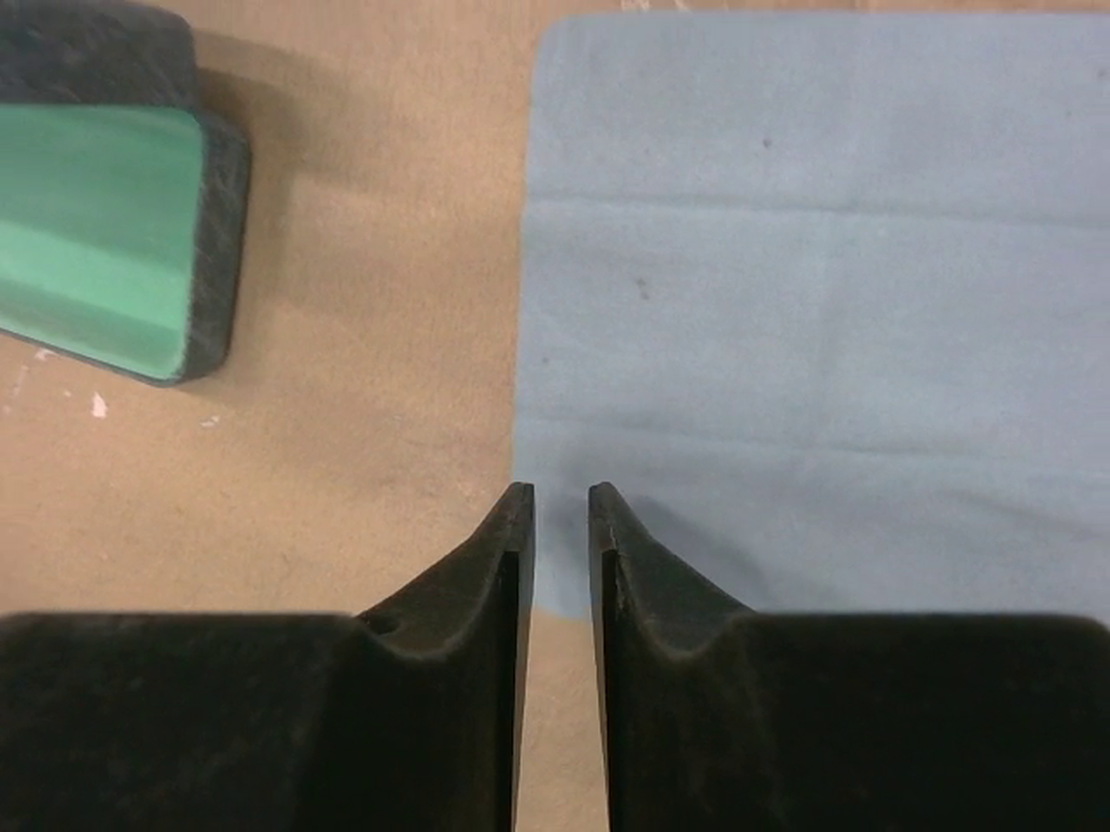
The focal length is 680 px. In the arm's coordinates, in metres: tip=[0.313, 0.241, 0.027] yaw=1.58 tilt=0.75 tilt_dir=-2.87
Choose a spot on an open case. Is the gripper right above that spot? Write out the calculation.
Open case: pixel (96, 227)
Where the gripper would land: (577, 479)
Gap right in the image ≈ -0.128 m
Gap up in the image ≈ 0.063 m
Image right, in the arm's axes = (cos(yaw), sin(yaw)) = (cos(1.58), sin(1.58)) = (-0.009, 1.000)
Image up, in the arm's axes = (-sin(yaw), cos(yaw)) = (-1.000, -0.009)
Move = gap right × image right + gap up × image up = -0.128 × (-0.009, 1.000) + 0.063 × (-1.000, -0.009) = (-0.062, -0.129) m
Goal = tip + move = (0.313, 0.241) + (-0.062, -0.129) = (0.251, 0.112) m
Length of the move = √((-0.062)² + (-0.129)²) = 0.143 m
Lined up (within 0.02 m)? 0.143 ≥ 0.02, so no
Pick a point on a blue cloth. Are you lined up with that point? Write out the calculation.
Blue cloth: pixel (833, 276)
Where the gripper would land: (577, 479)
Gap right in the image ≈ 0.055 m
Gap up in the image ≈ 0.046 m
Image right, in the arm's axes = (cos(yaw), sin(yaw)) = (cos(1.58), sin(1.58)) = (-0.009, 1.000)
Image up, in the arm's axes = (-sin(yaw), cos(yaw)) = (-1.000, -0.009)
Move = gap right × image right + gap up × image up = 0.055 × (-0.009, 1.000) + 0.046 × (-1.000, -0.009) = (-0.046, 0.055) m
Goal = tip + move = (0.313, 0.241) + (-0.046, 0.055) = (0.267, 0.296) m
Length of the move = √((-0.046)² + 0.055²) = 0.072 m
Lined up (within 0.02 m)? 0.072 ≥ 0.02, so no
